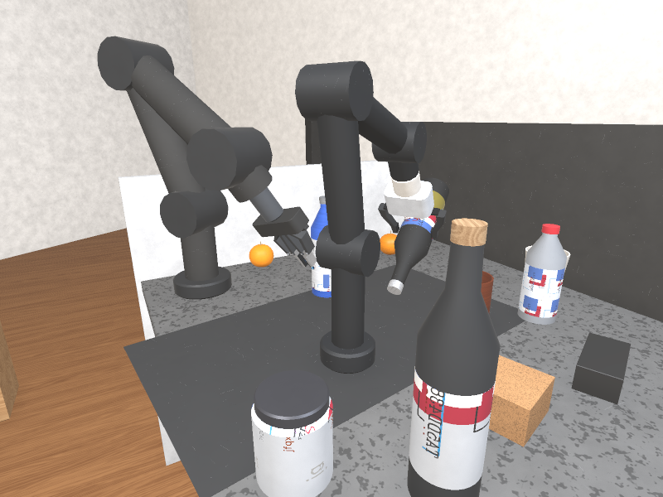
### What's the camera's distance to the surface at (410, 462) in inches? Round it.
Relative to the camera, the surface at (410, 462) sits at a depth of 17 inches.

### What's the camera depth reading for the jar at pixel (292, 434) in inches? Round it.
The camera is separated from the jar at pixel (292, 434) by 16 inches.

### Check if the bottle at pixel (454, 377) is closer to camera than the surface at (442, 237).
Yes

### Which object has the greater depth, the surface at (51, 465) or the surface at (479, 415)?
Between the surface at (479, 415) and the surface at (51, 465), the one that lies farther from the camera is the surface at (51, 465).

